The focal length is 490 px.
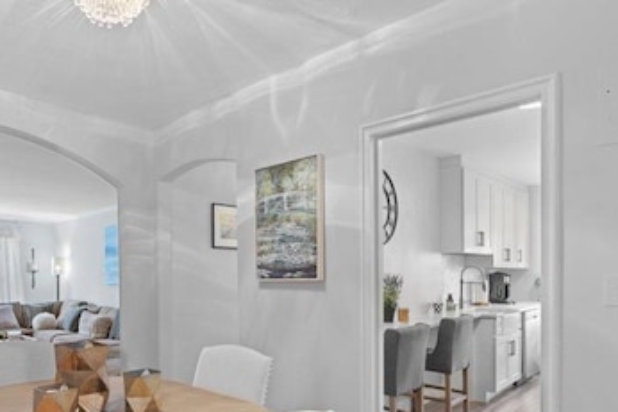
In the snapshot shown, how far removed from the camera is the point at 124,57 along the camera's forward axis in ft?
8.72

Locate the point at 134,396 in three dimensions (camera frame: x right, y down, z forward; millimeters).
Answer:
(-621, 679, 1606)

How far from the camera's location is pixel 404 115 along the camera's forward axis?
2391mm

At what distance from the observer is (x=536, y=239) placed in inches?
268

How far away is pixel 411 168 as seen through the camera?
485 centimetres

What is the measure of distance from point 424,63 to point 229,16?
0.91 m

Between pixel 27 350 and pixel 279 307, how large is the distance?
1.38 m

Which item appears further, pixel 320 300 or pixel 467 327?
pixel 467 327

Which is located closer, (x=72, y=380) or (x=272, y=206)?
(x=72, y=380)

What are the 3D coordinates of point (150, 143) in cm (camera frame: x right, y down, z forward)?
(-126, -48, 382)

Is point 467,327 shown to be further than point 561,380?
Yes

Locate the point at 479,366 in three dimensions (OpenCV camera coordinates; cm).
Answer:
(159, 154, 469)

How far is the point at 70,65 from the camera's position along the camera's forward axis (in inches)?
106

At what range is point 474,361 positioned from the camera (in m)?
4.72

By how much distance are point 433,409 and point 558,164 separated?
3067mm

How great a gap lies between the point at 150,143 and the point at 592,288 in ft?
10.2

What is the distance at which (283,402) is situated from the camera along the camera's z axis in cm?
270

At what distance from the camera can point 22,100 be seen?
10.0 feet

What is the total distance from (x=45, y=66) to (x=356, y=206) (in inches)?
74.1

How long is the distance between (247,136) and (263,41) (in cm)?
67

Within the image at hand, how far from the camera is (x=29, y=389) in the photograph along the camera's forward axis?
1926 mm

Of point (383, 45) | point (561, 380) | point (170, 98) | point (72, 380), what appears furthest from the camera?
point (170, 98)

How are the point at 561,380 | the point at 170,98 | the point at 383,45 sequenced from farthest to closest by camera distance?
the point at 170,98 > the point at 383,45 > the point at 561,380
